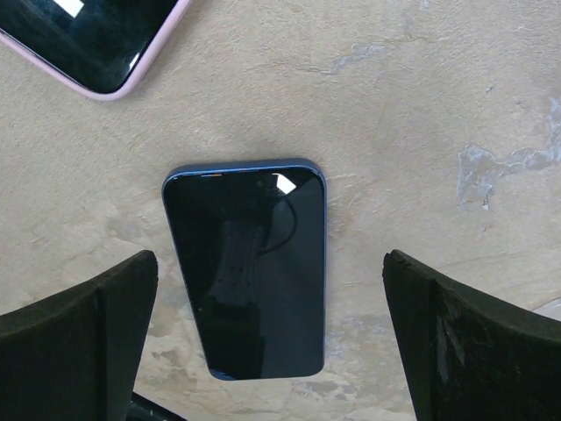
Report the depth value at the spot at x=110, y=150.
Somewhere near 16.1 cm.

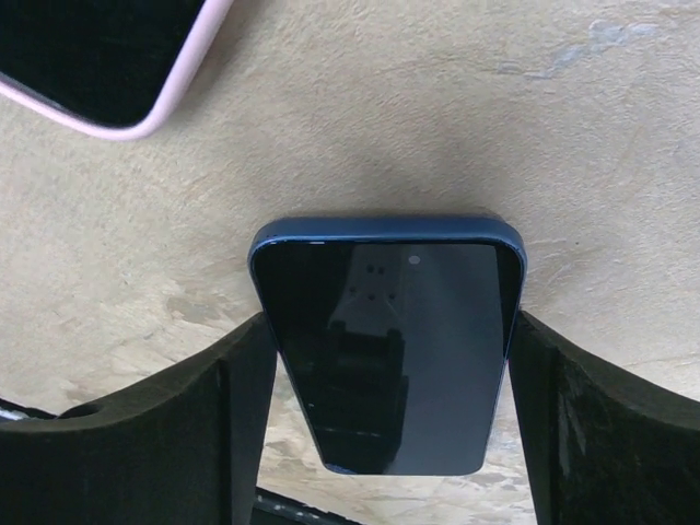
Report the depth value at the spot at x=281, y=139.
Somewhere near 10.9 cm.

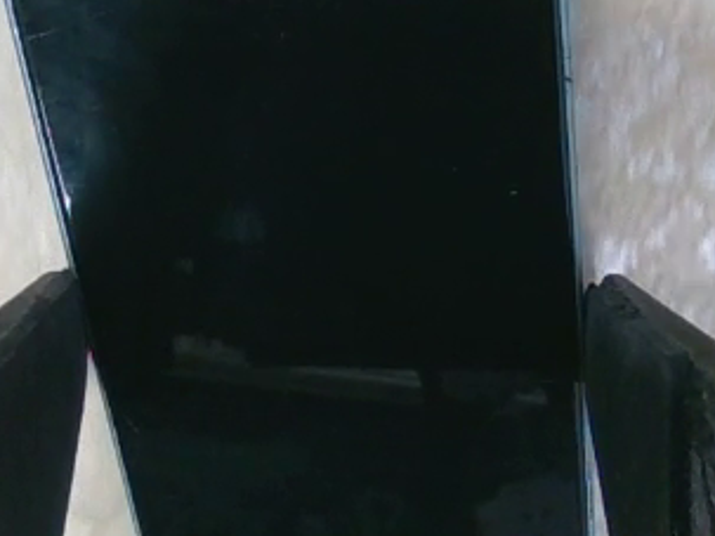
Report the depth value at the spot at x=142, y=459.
Somewhere near 15.5 cm.

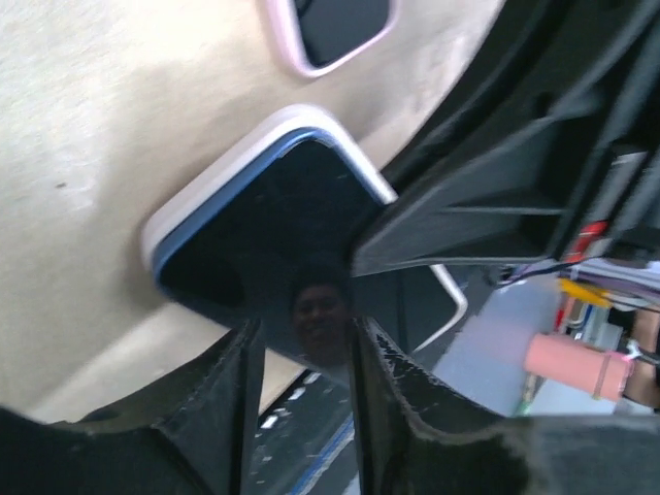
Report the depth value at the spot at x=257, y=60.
Somewhere near 16.6 cm.

